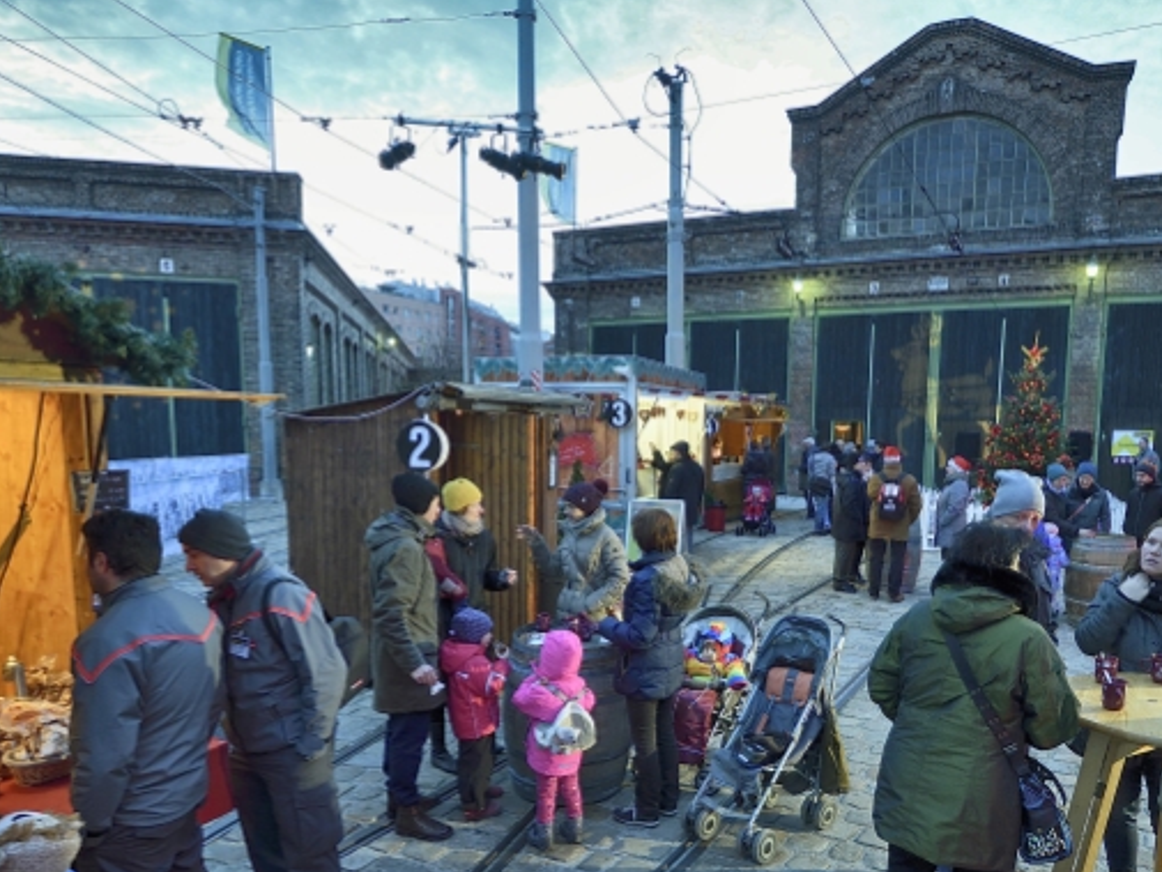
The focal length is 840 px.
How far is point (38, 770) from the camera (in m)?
3.80
